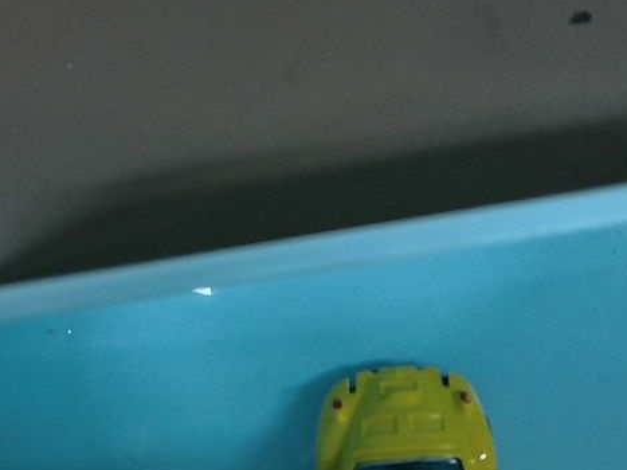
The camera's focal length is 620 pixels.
the spot at (422, 101) distance from viewpoint: 17 cm
the spot at (214, 19) camera distance: 17 cm
depth reading for the spot at (40, 226): 18 cm
the spot at (235, 30) depth estimate: 17 cm
camera depth of the spot at (569, 180): 17 cm
